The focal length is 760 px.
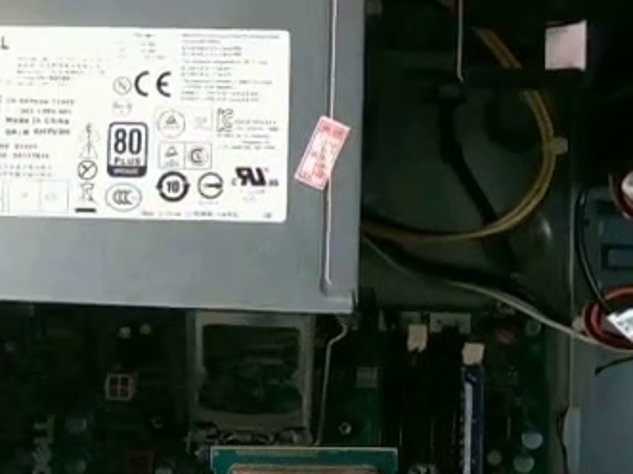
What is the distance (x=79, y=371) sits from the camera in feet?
0.990

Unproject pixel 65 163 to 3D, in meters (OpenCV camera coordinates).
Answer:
(-0.055, -0.016, 0.164)

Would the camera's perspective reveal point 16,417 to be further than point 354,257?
Yes

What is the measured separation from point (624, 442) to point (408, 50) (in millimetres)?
186

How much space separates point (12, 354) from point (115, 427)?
0.168 ft

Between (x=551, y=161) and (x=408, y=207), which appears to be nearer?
(x=551, y=161)

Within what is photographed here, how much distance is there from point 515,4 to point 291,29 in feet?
0.168

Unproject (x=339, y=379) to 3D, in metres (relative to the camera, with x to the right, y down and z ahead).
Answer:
(0.009, 0.057, 0.307)

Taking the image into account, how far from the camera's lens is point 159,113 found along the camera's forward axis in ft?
0.541

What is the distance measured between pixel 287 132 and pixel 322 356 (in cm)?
15.5

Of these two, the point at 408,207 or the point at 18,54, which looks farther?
the point at 408,207

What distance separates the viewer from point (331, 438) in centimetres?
30.6

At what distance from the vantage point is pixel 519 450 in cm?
30.7

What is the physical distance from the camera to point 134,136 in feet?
0.540

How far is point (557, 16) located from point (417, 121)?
0.484ft

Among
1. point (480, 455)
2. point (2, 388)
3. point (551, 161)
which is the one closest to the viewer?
point (551, 161)

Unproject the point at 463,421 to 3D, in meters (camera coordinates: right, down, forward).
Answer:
(0.055, 0.070, 0.295)

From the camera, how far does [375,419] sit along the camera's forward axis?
0.308 meters

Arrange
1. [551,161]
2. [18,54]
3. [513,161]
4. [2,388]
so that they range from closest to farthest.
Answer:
1. [18,54]
2. [551,161]
3. [2,388]
4. [513,161]

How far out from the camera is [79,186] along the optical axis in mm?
164

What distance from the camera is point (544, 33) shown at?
17.6 cm

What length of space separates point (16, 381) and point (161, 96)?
185 millimetres

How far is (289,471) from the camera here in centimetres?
15.4
